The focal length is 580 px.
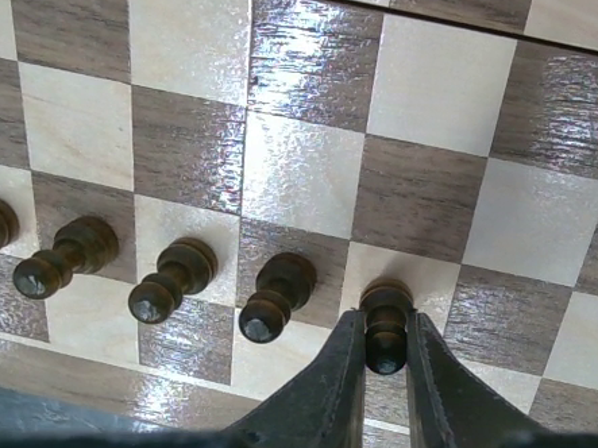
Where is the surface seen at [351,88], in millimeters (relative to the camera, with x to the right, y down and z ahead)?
(13, -32, 141)

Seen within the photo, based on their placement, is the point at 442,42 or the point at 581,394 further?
the point at 581,394

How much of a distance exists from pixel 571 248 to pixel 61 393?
17.2cm

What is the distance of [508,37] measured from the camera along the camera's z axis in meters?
0.127

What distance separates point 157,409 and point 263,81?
117 millimetres

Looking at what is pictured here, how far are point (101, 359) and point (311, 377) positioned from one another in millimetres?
118

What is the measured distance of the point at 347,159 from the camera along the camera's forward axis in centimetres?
14.8

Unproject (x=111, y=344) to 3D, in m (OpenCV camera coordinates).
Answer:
(-0.058, 0.039, 0.195)

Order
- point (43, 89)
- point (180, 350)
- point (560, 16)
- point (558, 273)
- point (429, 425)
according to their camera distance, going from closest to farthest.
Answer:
point (429, 425)
point (560, 16)
point (558, 273)
point (43, 89)
point (180, 350)

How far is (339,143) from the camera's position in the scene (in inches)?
5.80

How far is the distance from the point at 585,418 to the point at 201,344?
11.8 cm

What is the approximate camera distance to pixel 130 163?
0.546 ft

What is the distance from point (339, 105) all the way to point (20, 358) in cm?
14.0

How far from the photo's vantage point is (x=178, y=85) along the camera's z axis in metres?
0.154

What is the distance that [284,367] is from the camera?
180 millimetres

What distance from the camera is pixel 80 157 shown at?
0.557ft

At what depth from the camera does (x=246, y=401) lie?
0.189 meters

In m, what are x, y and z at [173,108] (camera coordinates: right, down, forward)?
(-0.031, -0.029, 0.157)

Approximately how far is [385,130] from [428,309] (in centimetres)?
5.1

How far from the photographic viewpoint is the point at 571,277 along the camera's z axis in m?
0.143

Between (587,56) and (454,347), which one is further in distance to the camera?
(454,347)

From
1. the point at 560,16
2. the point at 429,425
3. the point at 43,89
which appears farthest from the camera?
the point at 43,89

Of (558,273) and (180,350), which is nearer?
(558,273)
